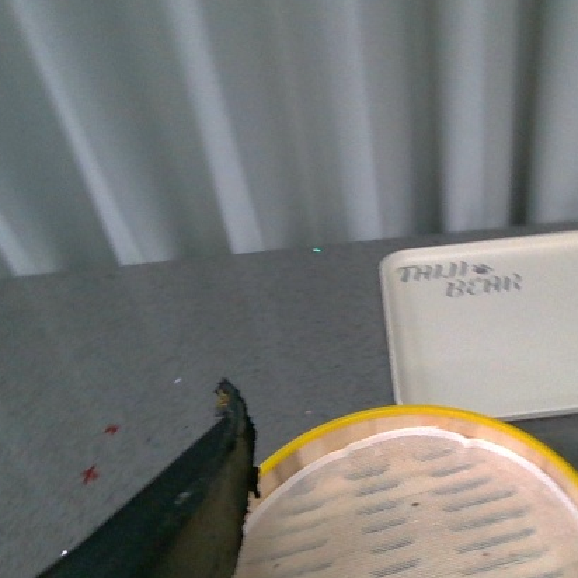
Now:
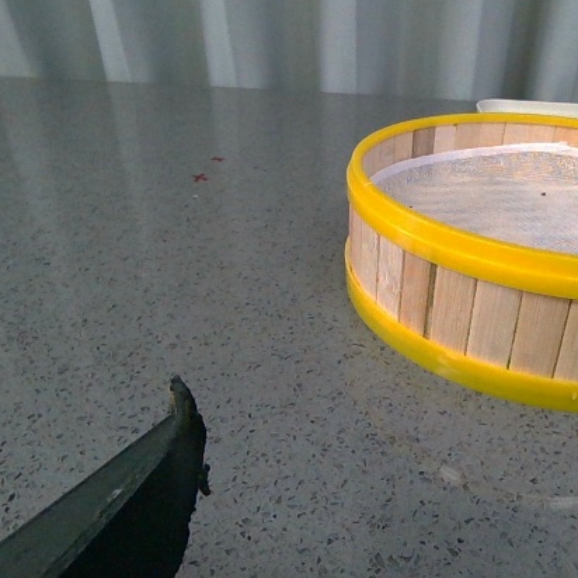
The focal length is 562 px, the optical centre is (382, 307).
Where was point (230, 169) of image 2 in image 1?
[122, 447]
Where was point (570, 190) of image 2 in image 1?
[444, 486]
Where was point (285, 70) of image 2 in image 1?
[191, 235]
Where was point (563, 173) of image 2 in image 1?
[437, 457]
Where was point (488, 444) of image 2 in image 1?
out of view
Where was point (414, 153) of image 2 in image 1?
[278, 484]
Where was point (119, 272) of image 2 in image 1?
out of view
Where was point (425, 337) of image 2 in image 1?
out of view
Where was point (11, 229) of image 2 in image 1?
out of view
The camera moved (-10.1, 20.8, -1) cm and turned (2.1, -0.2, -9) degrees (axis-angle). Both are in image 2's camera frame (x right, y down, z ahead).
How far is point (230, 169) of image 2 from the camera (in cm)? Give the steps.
Same point in image 1: (122, 447)
Lens distortion: small
Without the rotation = (122, 447) rotated by (-2.1, 0.2, 9) degrees = (102, 426)
Parallax in y = 426 - 169 = 257 px
Pixels from centre = 426 - 307 = 119 px
Depth = (focal length · move down - pixels from centre · move ahead) / parallax = (562 · 20.8 - 119 · (-1)) / 257 = (11689.6 - (-119)) / 257 = 11808.6 / 257 = 45.9 cm
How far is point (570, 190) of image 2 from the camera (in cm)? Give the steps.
Same point in image 1: (444, 486)
Lens distortion: small
Without the rotation = (444, 486) rotated by (-2.1, 0.2, 9) degrees = (416, 517)
Parallax in y = 517 - 190 = 327 px
Pixels from centre = 517 - 307 = 210 px
Depth = (focal length · move down - pixels from centre · move ahead) / parallax = (562 · 20.8 - 210 · (-1)) / 327 = (11689.6 - (-210)) / 327 = 11899.6 / 327 = 36.4 cm
